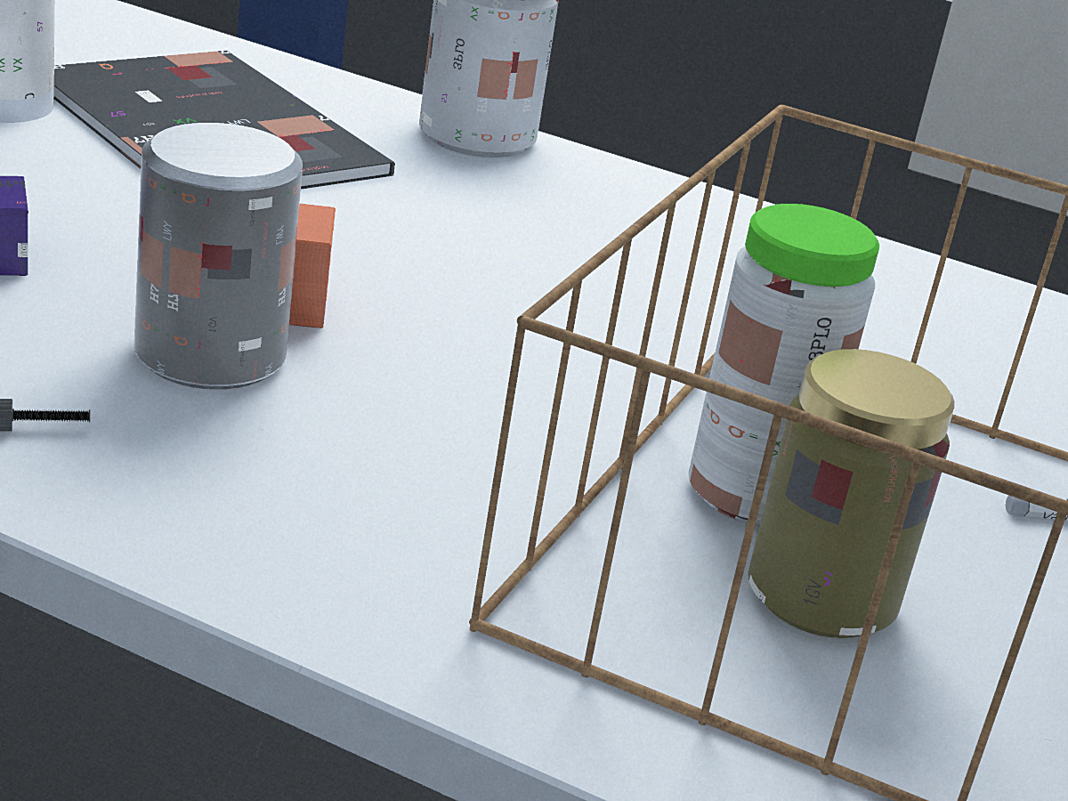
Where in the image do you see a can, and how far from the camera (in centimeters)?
[215,254], 79.1 centimeters

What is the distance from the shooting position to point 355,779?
74.25 inches

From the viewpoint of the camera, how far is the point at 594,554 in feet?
2.474

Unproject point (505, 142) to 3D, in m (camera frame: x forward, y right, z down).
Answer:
(1.142, -0.019, -0.170)

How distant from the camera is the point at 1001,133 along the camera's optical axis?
12.298ft

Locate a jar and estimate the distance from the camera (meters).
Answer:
(775, 335), 0.745 meters

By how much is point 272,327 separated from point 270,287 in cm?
2.3

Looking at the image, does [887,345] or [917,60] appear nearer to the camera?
[887,345]

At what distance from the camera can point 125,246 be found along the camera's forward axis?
0.953 m

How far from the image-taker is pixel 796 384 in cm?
75.4

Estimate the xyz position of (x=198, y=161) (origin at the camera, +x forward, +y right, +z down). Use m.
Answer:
(0.788, -0.153, -0.109)

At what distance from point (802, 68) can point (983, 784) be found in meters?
3.934

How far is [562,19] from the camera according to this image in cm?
450.2

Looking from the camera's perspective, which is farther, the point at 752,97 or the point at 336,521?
the point at 752,97

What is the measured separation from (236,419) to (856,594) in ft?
0.977

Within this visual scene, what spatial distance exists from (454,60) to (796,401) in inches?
19.24

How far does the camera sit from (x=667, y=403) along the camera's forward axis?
87.6 cm

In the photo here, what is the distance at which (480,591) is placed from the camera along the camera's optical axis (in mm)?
683

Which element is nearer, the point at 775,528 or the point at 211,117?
the point at 775,528
